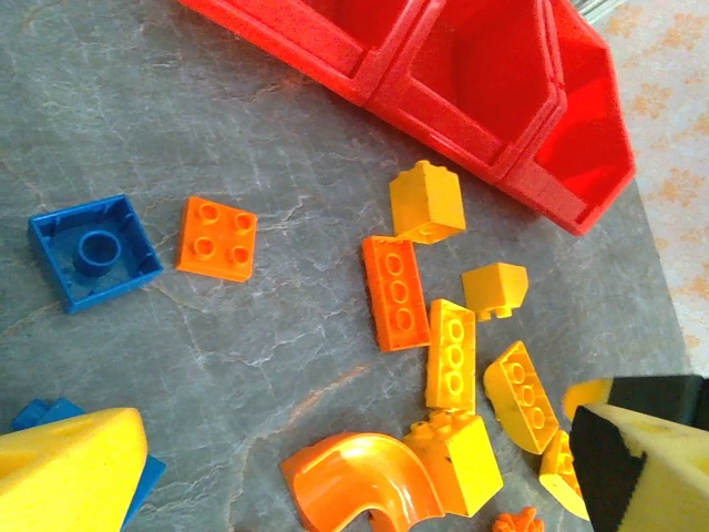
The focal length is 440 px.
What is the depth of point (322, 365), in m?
0.218
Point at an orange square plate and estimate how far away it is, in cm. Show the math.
Pixel: (218, 237)
Endpoints: (179, 234), (255, 245)
Span in the image = sqrt((255 - 179)^2 + (245 - 234)^2) = 77 px
True span ≈ 3.3 cm
Depth = focal length * true span / span in the image = 440 * 3.3 / 77 = 18.9 cm
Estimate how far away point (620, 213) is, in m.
0.531
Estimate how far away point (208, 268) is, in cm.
18.6
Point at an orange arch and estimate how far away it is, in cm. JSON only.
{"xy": [366, 477], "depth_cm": 20.3}
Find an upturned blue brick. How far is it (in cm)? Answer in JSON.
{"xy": [94, 249], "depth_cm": 15.6}
